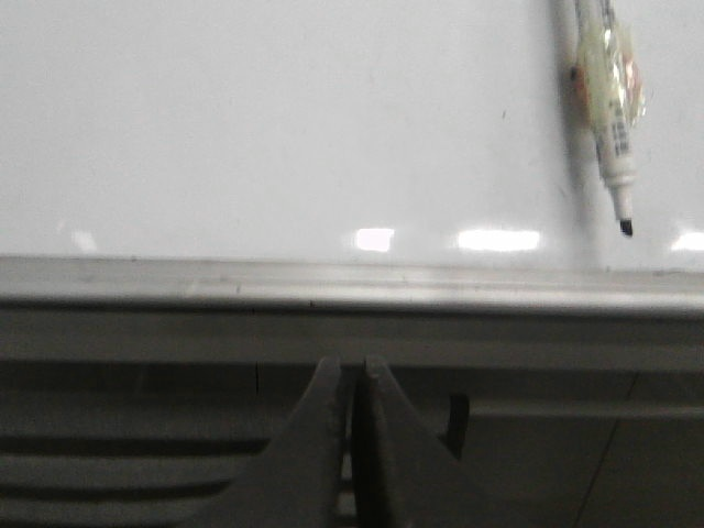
<question>Say how the jaws should travel, in their own frame, to arrive at the marker. Report lengths in centimetres. A rough figure will do. Don't use digits.</question>
<answer>Right by eleven centimetres, up by five centimetres, forward by fourteen centimetres.</answer>
